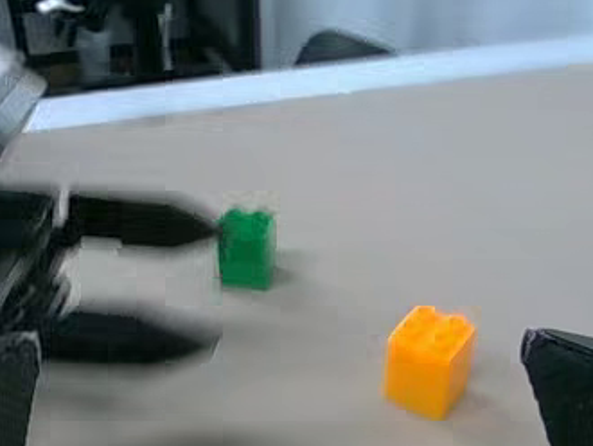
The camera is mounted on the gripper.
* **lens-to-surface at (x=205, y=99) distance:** 0.783 m
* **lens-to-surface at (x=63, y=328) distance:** 0.268 m
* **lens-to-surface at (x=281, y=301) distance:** 0.414 m
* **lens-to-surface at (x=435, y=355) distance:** 0.325 m
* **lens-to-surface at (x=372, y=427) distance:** 0.321 m
